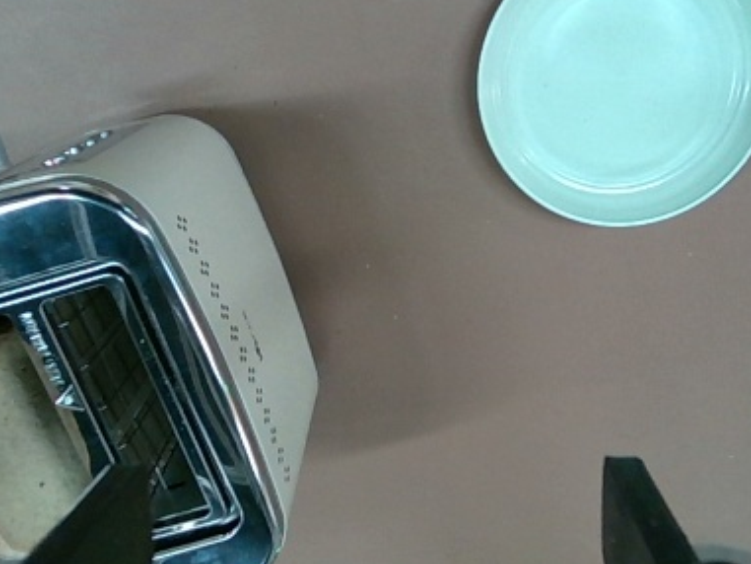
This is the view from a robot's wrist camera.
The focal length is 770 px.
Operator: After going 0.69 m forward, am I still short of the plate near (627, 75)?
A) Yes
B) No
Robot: B
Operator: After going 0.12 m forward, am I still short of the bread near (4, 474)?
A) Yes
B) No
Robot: A
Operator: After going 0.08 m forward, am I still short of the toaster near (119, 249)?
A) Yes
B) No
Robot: A
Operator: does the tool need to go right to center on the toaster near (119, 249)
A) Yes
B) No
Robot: B
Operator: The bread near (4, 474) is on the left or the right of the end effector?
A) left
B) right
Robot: A
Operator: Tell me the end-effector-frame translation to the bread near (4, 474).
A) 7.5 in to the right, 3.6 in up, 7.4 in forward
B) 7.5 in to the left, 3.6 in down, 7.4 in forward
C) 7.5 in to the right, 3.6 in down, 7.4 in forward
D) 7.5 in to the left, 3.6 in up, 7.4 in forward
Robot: B
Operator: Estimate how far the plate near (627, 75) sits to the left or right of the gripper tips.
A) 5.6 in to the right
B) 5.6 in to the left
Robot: A
